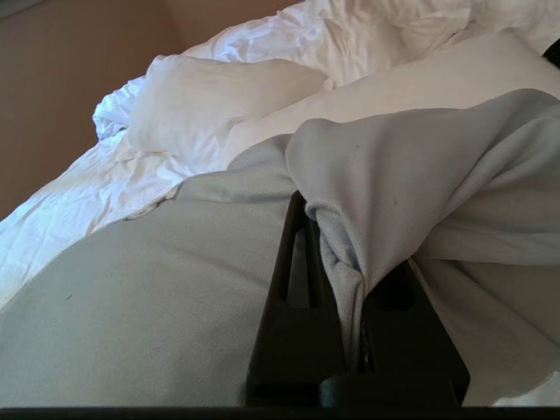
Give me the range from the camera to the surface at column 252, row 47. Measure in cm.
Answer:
137.4 centimeters
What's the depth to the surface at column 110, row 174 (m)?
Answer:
1.312 meters
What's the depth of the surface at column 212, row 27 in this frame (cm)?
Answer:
263.5 centimeters
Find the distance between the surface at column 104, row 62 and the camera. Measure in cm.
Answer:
241.8 centimeters
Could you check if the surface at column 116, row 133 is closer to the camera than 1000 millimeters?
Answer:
no
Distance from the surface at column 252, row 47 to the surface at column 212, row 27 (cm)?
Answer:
147.7 centimeters
